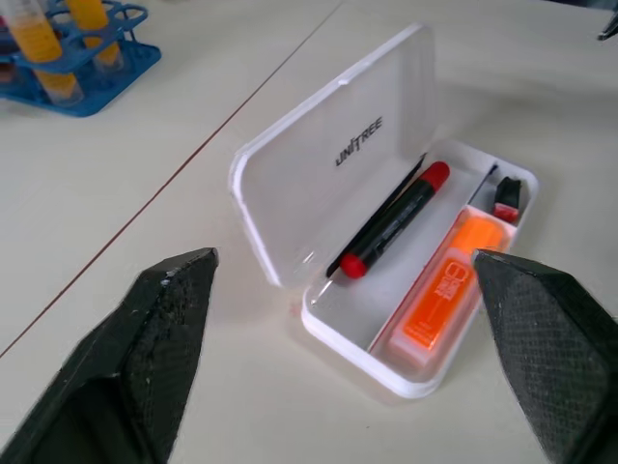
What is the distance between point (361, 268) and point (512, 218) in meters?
0.122

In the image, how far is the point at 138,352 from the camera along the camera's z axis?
61mm

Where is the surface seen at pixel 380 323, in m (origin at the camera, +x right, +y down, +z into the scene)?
(0.042, 0.052, 0.224)

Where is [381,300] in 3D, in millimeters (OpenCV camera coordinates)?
(45, 40, 233)

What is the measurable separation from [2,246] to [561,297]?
304 mm

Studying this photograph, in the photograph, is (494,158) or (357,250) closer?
(357,250)

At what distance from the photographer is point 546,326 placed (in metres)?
0.071

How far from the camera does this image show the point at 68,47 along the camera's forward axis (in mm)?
330

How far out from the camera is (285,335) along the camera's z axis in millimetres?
218

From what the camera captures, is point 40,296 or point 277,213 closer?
point 277,213

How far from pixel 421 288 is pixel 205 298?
0.163 metres

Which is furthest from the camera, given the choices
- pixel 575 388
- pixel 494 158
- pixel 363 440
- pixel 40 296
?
pixel 494 158

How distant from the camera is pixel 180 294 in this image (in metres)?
0.076

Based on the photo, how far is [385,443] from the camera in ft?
0.610

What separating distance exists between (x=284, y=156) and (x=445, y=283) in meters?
0.123

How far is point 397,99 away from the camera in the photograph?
0.863 ft

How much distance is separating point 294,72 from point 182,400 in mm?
375

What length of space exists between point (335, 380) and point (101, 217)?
19.3 cm

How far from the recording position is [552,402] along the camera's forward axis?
0.069m

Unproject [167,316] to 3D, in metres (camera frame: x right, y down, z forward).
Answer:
(-0.026, 0.015, 0.071)

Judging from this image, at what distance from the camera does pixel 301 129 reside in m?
0.185

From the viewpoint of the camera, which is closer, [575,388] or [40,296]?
[575,388]

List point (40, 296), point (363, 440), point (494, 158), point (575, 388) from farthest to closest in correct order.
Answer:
1. point (494, 158)
2. point (40, 296)
3. point (363, 440)
4. point (575, 388)
